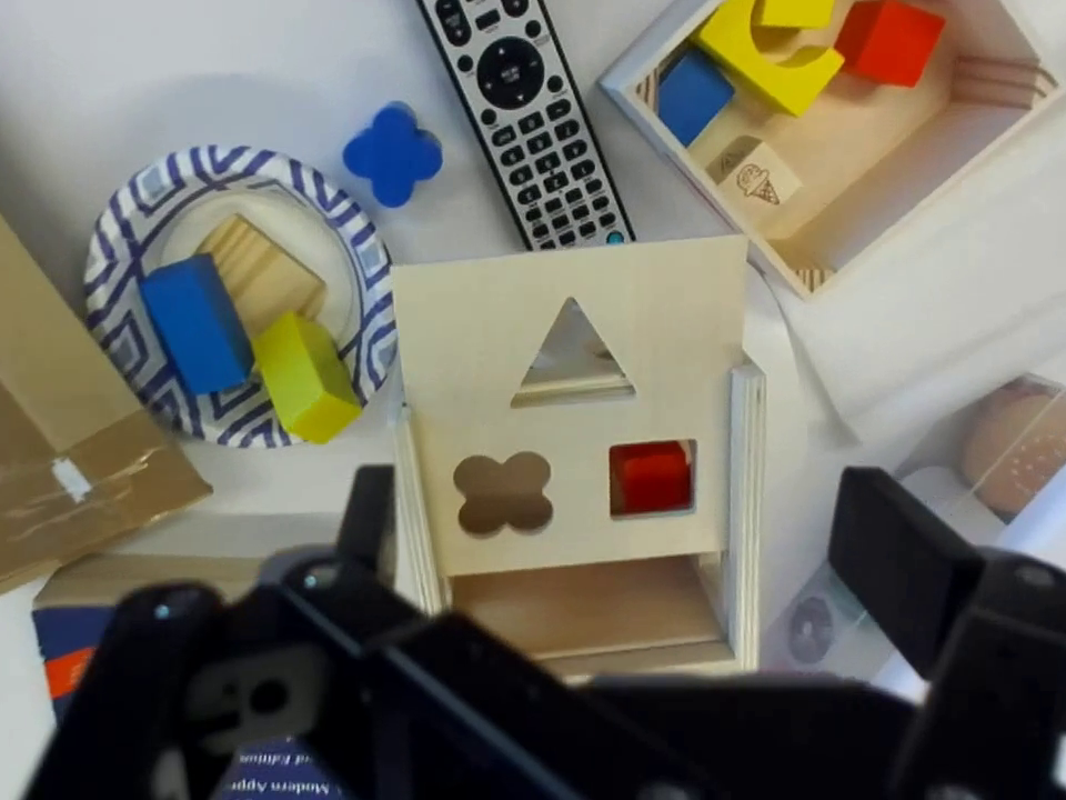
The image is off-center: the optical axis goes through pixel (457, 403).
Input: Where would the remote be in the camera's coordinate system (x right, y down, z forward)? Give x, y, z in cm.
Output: [3.4, -12.6, 36.6]
